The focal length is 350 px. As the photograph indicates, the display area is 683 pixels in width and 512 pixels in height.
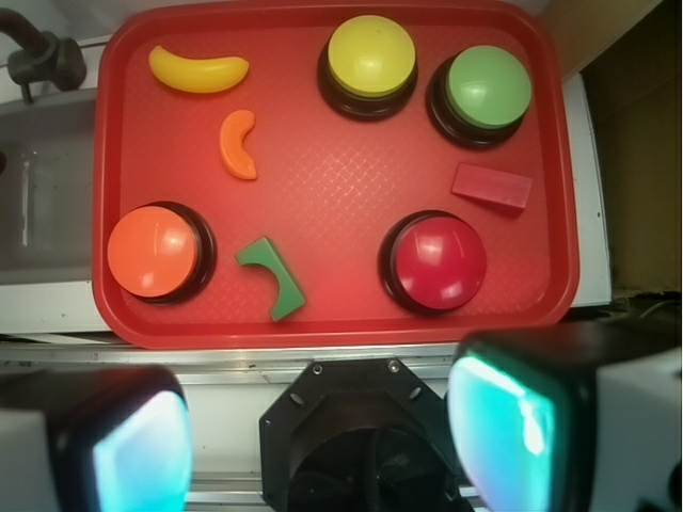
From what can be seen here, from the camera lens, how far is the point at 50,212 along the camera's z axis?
1.168 feet

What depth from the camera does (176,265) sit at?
26.7 cm

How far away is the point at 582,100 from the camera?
324 mm

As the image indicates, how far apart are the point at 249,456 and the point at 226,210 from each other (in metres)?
0.210

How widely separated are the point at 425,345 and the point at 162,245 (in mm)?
224

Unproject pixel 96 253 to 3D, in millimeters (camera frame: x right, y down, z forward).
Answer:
(-188, -7, 283)

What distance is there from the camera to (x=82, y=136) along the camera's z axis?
35.0 cm

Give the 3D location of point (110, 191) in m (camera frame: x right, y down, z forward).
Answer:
(-0.182, -0.059, 0.290)

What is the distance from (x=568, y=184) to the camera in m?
0.292

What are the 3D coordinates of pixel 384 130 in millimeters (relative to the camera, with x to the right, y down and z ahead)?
(52, -114, 304)

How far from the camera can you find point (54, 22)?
0.282 meters

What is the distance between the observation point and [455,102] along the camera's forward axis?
282 mm

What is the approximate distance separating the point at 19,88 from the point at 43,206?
121 mm

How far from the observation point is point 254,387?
0.979ft

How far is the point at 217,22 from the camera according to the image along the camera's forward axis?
30.1 centimetres

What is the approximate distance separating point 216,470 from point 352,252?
0.222 metres

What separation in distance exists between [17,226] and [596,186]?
0.588m

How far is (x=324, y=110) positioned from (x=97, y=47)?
0.230 m
